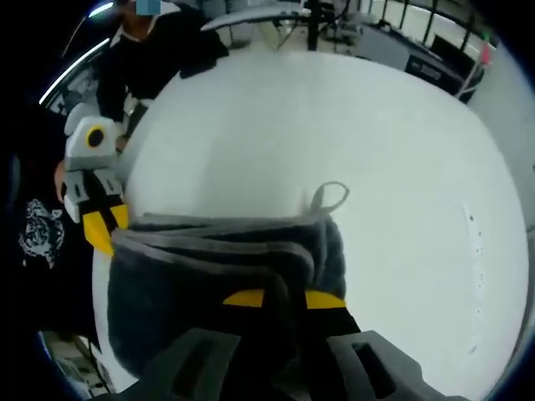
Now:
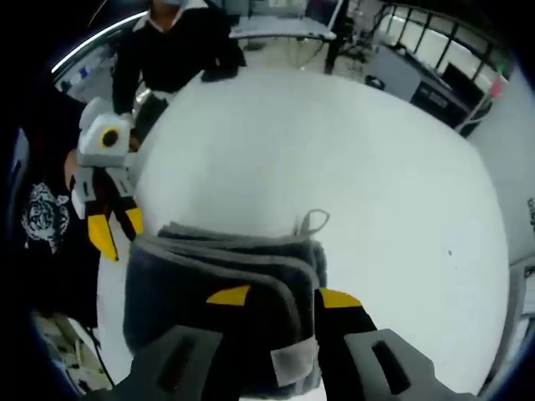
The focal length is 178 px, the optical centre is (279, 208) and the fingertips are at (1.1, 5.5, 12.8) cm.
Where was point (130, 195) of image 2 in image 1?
[117, 193]
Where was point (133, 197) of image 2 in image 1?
[120, 195]
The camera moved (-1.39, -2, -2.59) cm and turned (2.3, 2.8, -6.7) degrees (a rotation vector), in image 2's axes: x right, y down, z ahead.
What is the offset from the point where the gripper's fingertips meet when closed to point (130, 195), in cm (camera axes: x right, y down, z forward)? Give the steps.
Match in image 1: (117, 193)
Lens distortion: too large to triangulate
Estimated depth ≈ 15.1 cm
Right of the camera ≈ -17.2 cm
Down from the camera ≈ -1.5 cm
Offset = (right, down, depth) − fingertips = (-17.2, -1.5, 15.1) − (1.1, 5.5, 12.8) = (-18.3, -7.0, 2.3) cm
Is that point where the fingertips would close? no
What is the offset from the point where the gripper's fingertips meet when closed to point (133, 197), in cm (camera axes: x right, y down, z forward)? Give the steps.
Match in image 1: (120, 195)
Lens distortion: too large to triangulate
Estimated depth ≈ 15.3 cm
Right of the camera ≈ -16.9 cm
Down from the camera ≈ -1.3 cm
Offset = (right, down, depth) − fingertips = (-16.9, -1.3, 15.3) − (1.1, 5.5, 12.8) = (-18.0, -6.8, 2.5) cm
Is that point where the fingertips would close? no
